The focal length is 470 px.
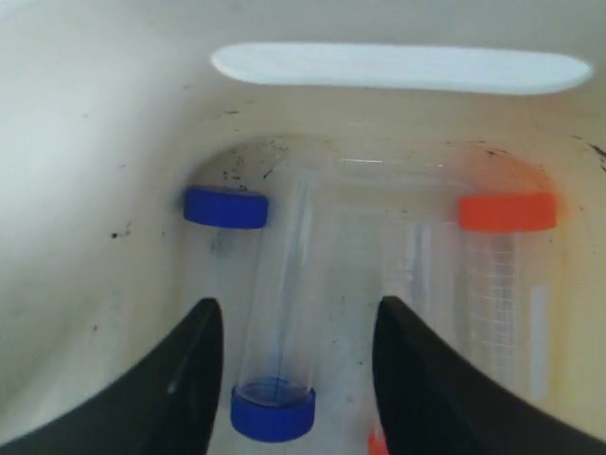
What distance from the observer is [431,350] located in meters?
0.090

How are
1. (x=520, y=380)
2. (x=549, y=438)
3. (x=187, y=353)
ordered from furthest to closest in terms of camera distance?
(x=520, y=380) > (x=187, y=353) > (x=549, y=438)

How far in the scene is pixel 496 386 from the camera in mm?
78

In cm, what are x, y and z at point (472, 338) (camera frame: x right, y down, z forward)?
(6.5, 5.1, 18.1)

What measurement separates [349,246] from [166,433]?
0.124 meters

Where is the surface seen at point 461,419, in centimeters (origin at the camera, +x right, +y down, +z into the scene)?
(2.3, 3.0, 6.7)

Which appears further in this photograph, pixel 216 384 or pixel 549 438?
pixel 216 384

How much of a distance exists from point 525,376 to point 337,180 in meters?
0.102

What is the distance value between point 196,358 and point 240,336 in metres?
0.103

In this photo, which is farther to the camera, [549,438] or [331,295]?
[331,295]

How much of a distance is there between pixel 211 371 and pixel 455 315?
0.382 feet

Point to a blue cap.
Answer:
(272, 411)

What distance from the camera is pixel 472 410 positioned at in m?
0.069

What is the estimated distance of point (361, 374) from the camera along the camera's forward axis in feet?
0.607

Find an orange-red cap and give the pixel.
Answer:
(507, 211)

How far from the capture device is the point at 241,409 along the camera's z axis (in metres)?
0.177

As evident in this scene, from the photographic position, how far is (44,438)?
0.205 ft

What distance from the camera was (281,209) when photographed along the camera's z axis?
0.188 metres

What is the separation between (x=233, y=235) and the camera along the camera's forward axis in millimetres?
191
